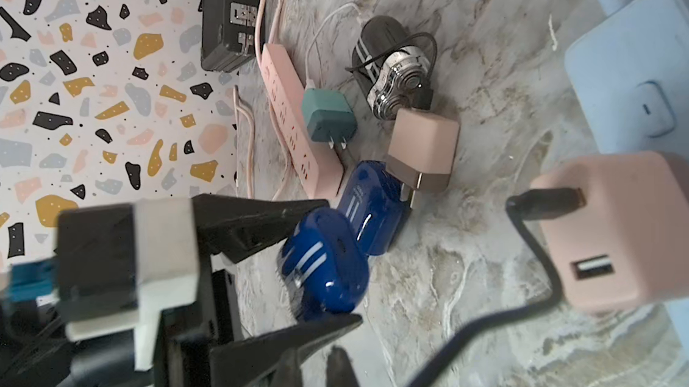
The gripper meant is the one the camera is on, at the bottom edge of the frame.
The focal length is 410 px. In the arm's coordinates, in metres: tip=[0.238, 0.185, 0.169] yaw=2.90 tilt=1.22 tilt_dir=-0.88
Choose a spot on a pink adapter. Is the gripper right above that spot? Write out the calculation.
Pink adapter: pixel (638, 230)
Where the gripper would land: (681, 304)
Gap right in the picture ≈ 0.024 m (as if seen from straight overhead; perspective puts the point's pixel left of the landing spot)
Gap up in the picture ≈ 0.030 m
Picture right, in the arm's axes = (cos(yaw), sin(yaw)) = (cos(2.90), sin(2.90)) = (-0.971, 0.239)
Picture up, in the arm's axes = (-sin(yaw), cos(yaw)) = (-0.239, -0.971)
Move = gap right × picture right + gap up × picture up = 0.024 × (-0.971, 0.239) + 0.030 × (-0.239, -0.971) = (-0.030, -0.023) m
New position = tip + move = (0.238, 0.185) + (-0.030, -0.023) = (0.208, 0.162) m
Distance to move = √((-0.030)² + (-0.023)²) = 0.038 m
Lined up (within 0.02 m)? 0.038 ≥ 0.02, so no
